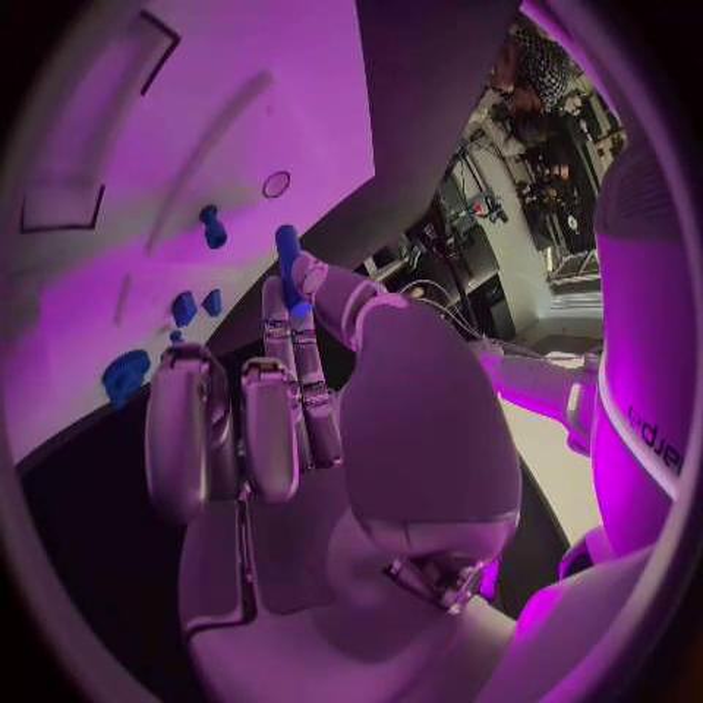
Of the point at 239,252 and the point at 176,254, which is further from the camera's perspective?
the point at 239,252

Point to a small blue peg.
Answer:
(286,246)

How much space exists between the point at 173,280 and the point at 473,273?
1.539 metres

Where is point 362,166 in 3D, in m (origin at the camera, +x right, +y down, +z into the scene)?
(0.016, -0.151, 0.170)

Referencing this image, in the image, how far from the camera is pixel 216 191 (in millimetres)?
89

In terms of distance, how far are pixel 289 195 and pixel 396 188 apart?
0.657 ft

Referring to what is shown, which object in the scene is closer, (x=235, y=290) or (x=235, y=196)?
(x=235, y=196)

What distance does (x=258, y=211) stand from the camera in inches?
5.26

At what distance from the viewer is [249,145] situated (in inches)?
3.16

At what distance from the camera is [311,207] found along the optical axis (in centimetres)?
18.2

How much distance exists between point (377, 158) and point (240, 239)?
153mm

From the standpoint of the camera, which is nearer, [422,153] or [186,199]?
[186,199]

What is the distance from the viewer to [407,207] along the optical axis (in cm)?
38.5

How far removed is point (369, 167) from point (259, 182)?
0.129 metres

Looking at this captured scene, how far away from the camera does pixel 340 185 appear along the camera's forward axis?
178mm

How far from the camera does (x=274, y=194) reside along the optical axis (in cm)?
12.9

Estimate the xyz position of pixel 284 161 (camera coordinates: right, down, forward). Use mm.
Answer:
(-43, -103, 108)

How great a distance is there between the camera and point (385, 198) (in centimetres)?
28.0
